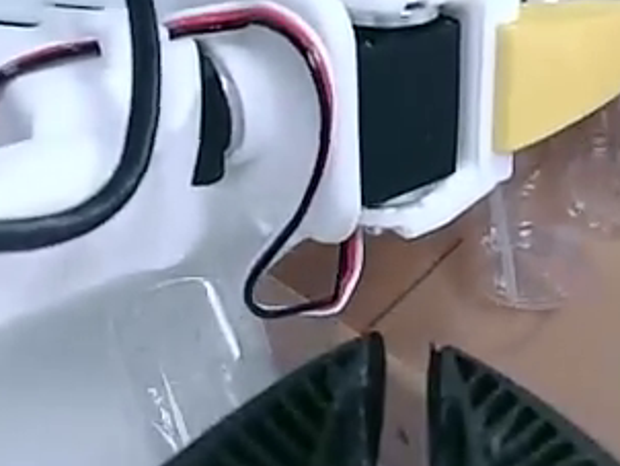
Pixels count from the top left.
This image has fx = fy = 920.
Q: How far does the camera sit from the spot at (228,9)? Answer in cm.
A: 15.8 centimeters.
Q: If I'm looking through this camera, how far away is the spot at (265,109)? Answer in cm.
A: 16.2 centimeters.
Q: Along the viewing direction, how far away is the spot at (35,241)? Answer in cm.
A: 12.2 centimeters.
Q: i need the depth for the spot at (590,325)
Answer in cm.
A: 28.5 centimeters.
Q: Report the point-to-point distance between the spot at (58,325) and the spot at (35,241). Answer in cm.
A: 21.6 centimeters.
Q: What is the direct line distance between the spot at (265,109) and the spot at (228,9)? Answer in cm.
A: 1.8 centimeters.
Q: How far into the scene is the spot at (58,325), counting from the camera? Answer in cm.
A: 33.1 centimeters.
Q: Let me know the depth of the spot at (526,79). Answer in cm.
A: 16.9 centimeters.
